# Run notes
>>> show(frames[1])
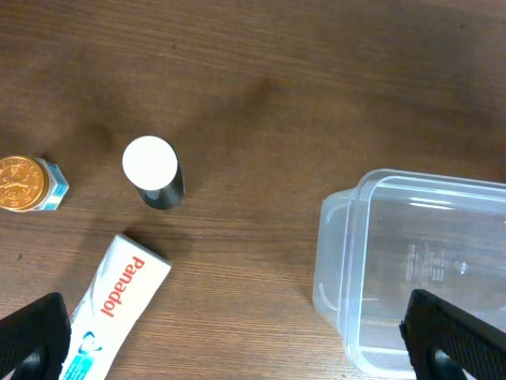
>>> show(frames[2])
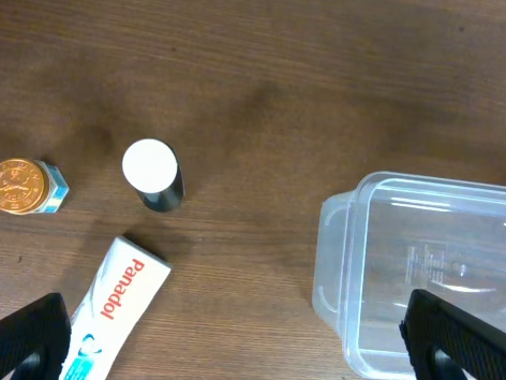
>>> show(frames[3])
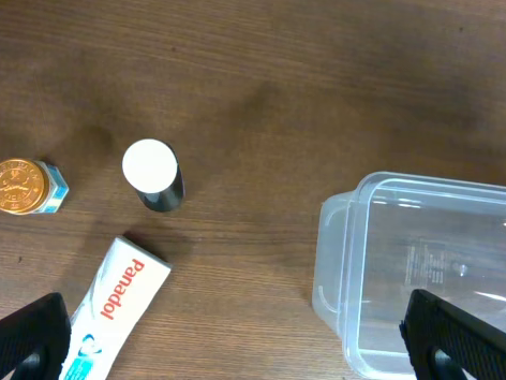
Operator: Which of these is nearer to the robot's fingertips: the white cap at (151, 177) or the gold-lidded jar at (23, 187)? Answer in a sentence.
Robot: The white cap, it's closer.
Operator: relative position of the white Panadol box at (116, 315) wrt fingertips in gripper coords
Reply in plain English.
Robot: Approximately 3.7 inches to the left, 5.1 inches down and 4.8 inches forward.
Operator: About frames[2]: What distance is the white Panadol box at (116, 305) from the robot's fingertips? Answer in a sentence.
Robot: That's about 7.9 inches.
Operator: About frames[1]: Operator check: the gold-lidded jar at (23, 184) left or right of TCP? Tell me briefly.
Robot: Left, no doubt.
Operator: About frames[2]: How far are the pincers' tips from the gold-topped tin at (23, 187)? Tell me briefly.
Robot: 8.4 inches away.
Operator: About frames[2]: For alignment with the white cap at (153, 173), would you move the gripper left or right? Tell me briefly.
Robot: Hmm, left.
